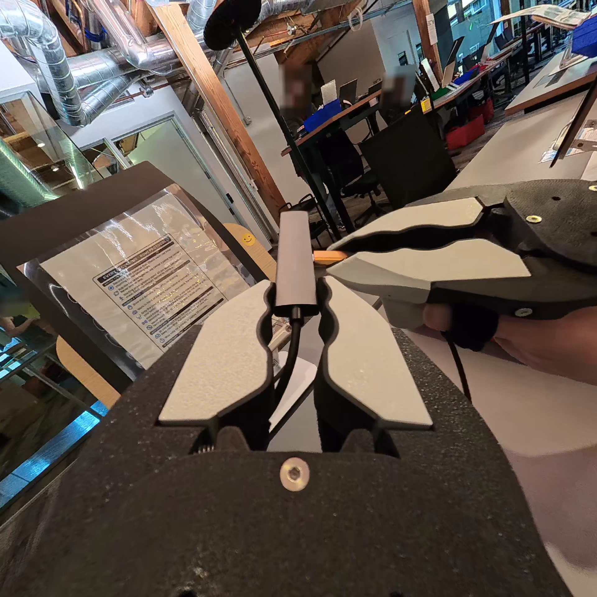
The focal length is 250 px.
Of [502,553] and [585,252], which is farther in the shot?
[585,252]

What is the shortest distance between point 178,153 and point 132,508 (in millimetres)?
4667

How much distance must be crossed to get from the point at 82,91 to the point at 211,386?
395.4 cm

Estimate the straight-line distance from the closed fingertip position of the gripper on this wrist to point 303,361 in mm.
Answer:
452

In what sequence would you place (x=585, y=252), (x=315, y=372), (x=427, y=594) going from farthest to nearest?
(x=315, y=372)
(x=585, y=252)
(x=427, y=594)

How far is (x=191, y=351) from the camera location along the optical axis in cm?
8.2

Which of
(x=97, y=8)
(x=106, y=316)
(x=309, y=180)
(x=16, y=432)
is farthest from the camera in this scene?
(x=16, y=432)

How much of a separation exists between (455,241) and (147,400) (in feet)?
0.488

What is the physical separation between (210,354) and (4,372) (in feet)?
18.089

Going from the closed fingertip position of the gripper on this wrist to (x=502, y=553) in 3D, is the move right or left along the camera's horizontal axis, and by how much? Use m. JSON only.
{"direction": "right", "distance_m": 0.034}

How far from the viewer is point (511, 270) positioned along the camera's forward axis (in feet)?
0.372

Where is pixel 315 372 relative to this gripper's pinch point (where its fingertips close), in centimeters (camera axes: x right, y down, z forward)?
(3.7, 16.4, 38.1)

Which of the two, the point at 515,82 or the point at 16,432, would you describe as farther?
the point at 515,82

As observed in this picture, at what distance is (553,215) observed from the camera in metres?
0.124

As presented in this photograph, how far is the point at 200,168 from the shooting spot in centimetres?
386.1

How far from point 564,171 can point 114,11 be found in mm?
3550

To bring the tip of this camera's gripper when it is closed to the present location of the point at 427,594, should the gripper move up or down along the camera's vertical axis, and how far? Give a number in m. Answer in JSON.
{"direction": "down", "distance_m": 0.052}

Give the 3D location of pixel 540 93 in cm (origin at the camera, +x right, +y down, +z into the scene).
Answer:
(123.5, -104.5, 127.6)

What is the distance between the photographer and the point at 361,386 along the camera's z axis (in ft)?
0.235

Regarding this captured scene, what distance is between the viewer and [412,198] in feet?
4.414

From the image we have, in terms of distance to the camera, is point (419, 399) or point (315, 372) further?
point (315, 372)

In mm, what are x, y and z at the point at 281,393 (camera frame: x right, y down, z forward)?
(-8, 42, 111)

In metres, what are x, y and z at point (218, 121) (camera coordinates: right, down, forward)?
(-0.859, -1.895, 2.676)

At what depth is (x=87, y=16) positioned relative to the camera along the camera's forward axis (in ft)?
7.613

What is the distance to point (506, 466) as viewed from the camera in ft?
0.179

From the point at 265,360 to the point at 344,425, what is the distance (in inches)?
1.17

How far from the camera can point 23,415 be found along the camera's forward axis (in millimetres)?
3637
